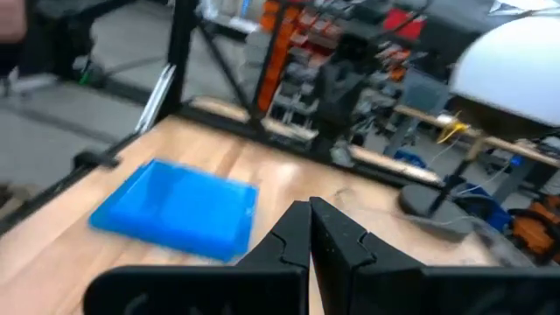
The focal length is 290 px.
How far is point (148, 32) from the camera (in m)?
3.997
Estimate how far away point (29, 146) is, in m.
1.582
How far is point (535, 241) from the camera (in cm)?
230.1
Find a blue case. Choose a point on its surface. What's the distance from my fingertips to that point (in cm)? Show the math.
Where the fingertips would meet: pixel (310, 206), depth ≈ 10.9 cm
Blue case: pixel (179, 208), depth ≈ 36.2 cm
Ahead = object depth - fingertip depth = 36.2 - 10.9 = 25.3 cm
Right of the fingertips ≈ -14.1 cm
Down from the fingertips ≈ 4.6 cm
Distance = √(ahead² + right² + down²) = √(25.3² + (-14.1)² + 4.6²) = 29.3 cm
